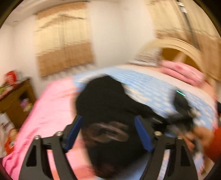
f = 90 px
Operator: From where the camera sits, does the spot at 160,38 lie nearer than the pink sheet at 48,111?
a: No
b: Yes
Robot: a
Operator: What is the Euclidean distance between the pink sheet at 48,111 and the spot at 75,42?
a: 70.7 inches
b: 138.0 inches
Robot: a
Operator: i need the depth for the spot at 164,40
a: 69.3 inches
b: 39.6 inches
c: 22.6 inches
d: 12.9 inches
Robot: b
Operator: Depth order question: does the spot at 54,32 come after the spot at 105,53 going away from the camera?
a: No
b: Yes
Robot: a
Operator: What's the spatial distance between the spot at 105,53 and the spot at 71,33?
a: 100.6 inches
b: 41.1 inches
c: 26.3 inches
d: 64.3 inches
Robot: b
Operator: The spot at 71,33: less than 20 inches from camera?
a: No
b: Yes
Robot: a
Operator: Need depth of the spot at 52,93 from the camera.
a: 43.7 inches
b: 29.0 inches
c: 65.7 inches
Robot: b
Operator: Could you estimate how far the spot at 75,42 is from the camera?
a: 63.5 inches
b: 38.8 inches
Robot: a
